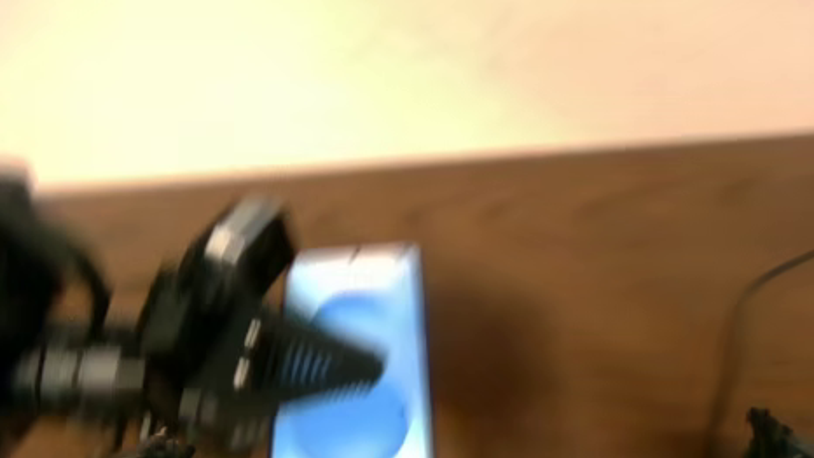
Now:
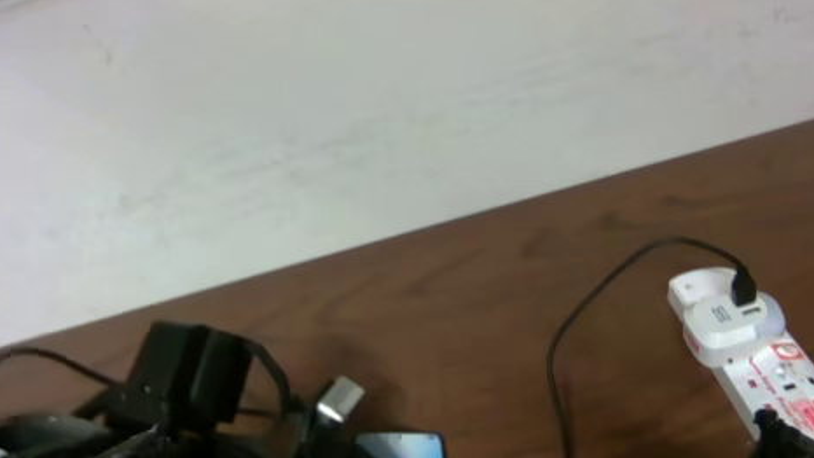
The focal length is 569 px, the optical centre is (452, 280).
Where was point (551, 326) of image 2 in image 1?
[738, 287]
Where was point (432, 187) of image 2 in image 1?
[629, 108]
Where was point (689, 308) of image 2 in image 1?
out of view
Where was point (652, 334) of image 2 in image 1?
out of view
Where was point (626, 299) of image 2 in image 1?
out of view
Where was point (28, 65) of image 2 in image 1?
out of view
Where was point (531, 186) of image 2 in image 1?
[742, 127]
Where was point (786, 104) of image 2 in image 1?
out of view
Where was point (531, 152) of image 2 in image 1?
[755, 89]
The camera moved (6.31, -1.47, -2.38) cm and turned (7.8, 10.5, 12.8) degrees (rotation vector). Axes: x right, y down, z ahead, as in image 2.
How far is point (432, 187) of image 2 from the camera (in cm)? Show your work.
Same point in image 1: (629, 108)
Lens distortion: small
Corrected for the turn = (629, 108) rotated by (-7.8, -10.5, -12.8) degrees = (486, 172)
Disparity in x = 486 - 432 = 54 px
Pixels from centre = 486 - 452 = 34 px
Depth = (focal length × move right - pixels from centre × move ahead) / disparity = (569 × 6.31 - 34 × (-2.38)) / 54 = (3590.39 - (-80.92)) / 54 = 3671.31 / 54 = 68.0 cm
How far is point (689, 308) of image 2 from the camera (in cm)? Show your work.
Same point in image 1: out of view, so can't triangulate
Depth by eye ≈ 46.0 cm
